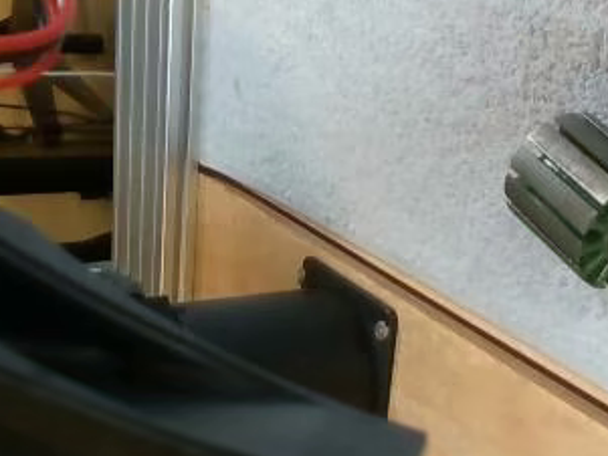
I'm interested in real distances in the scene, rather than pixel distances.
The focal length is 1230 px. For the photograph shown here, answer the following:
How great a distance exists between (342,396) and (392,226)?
7.6 cm

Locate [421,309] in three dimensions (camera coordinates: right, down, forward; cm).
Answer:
(4.8, 3.3, 50.3)

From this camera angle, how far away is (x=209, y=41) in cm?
66.0

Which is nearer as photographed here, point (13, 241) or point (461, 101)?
point (13, 241)

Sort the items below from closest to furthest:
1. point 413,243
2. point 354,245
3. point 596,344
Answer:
point 596,344
point 413,243
point 354,245

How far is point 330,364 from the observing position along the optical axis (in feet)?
1.713

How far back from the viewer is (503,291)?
45.0cm

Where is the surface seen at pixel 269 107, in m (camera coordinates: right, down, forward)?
(-0.016, -0.058, 0.607)

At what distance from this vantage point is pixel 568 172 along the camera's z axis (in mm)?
365

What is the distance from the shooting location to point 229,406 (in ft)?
0.507

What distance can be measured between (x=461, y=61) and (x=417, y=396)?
13.9cm

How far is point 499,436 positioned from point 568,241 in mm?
120

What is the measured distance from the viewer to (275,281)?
616 millimetres

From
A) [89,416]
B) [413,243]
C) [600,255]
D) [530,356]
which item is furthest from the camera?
[413,243]

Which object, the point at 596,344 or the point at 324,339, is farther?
the point at 324,339

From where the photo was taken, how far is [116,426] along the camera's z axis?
0.137m

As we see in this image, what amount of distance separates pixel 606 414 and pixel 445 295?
9.8cm

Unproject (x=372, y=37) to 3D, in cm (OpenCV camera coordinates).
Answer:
(2.9, -7.9, 51.9)

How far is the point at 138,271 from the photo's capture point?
0.735m

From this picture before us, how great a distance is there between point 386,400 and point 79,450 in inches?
15.65

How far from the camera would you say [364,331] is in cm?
52.9

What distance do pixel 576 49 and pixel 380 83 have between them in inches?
4.83

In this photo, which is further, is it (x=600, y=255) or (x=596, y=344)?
(x=596, y=344)
